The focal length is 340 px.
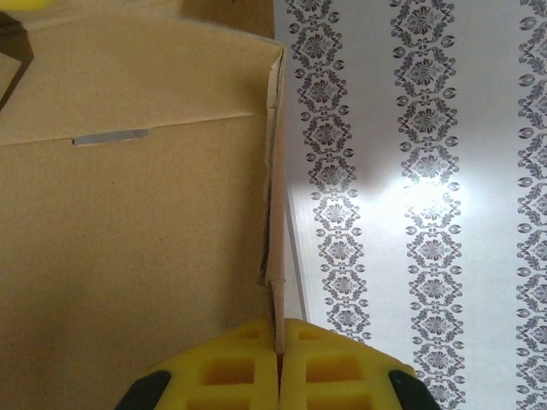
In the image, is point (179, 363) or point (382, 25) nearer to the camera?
point (179, 363)

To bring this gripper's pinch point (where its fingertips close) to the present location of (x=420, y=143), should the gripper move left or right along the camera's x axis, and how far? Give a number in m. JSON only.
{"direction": "right", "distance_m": 0.192}

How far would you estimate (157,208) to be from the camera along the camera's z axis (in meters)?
0.145

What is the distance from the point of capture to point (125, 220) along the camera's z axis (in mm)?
150

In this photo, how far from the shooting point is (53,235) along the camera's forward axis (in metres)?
0.158

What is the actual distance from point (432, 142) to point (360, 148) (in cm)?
9.2

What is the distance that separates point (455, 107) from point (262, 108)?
1.247ft

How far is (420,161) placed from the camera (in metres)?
0.448

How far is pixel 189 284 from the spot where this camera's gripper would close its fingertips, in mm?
56

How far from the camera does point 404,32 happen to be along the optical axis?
1.358 feet

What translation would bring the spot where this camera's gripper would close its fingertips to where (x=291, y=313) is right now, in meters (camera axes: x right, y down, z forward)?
(0.028, 0.128, 0.427)

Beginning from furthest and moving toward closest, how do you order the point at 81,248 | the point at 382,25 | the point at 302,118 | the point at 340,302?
the point at 340,302 → the point at 302,118 → the point at 382,25 → the point at 81,248

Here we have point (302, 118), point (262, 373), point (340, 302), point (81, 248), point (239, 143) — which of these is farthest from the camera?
point (340, 302)

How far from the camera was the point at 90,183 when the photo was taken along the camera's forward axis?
153 millimetres

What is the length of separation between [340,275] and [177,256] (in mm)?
429

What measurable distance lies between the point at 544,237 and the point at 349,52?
0.341 m

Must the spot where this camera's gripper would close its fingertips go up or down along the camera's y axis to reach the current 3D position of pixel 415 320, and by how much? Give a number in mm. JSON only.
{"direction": "down", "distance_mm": 135}

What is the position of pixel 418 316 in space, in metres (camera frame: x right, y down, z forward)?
(0.219, 0.163, 0.505)

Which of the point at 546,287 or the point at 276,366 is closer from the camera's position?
the point at 276,366

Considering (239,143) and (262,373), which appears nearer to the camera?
(262,373)

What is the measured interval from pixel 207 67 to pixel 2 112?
0.349ft

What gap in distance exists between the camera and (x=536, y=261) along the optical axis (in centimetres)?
42.6

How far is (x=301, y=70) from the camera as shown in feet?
1.550

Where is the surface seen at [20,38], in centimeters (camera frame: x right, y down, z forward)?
(-11.9, -8.0, 15.6)

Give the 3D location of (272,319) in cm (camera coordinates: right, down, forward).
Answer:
(0.0, 2.7, 8.2)

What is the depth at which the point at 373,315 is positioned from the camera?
0.532 m

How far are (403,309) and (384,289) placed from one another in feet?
0.140
